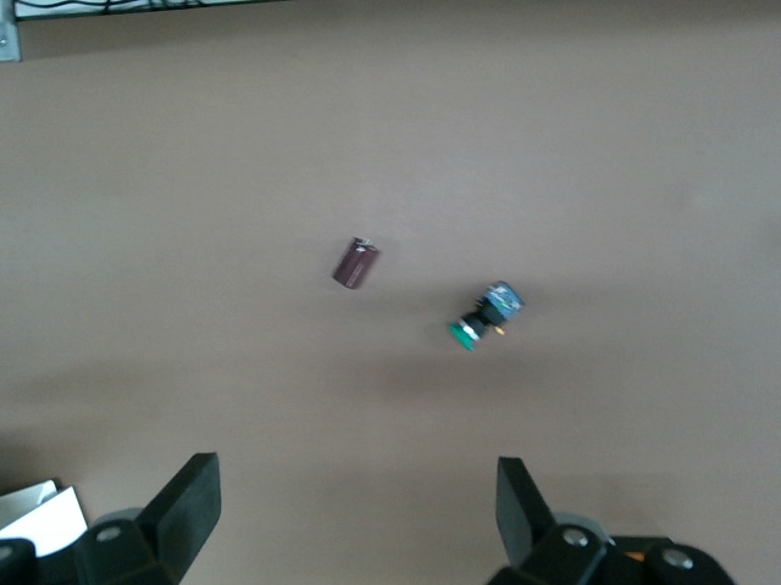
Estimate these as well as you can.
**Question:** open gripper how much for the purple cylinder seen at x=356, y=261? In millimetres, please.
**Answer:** 33

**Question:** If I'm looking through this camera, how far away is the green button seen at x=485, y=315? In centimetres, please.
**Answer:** 49.8

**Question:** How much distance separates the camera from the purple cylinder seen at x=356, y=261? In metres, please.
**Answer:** 0.506

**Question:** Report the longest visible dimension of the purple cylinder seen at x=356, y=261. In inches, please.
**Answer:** 2.2

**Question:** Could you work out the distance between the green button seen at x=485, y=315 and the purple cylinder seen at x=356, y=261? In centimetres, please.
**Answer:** 14.7

